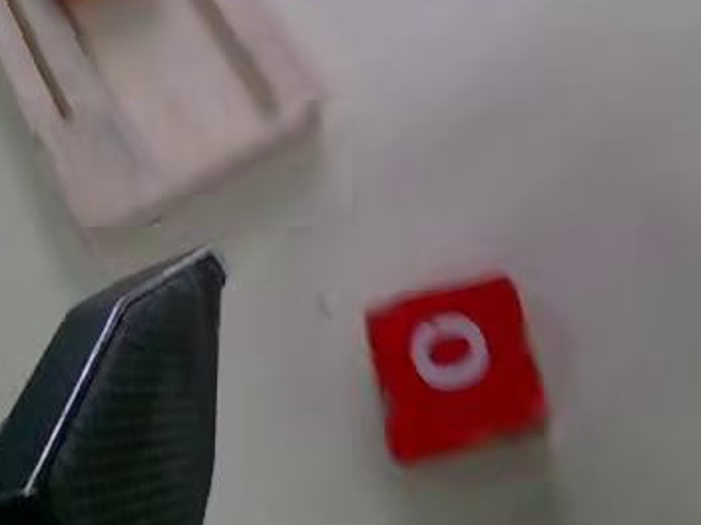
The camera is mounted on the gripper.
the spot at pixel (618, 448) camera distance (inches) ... 5.7
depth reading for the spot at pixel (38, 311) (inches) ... 6.7
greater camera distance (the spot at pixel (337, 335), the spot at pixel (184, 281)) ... spot at pixel (337, 335)
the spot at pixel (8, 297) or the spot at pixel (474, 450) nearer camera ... spot at pixel (474, 450)
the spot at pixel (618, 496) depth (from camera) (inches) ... 5.6
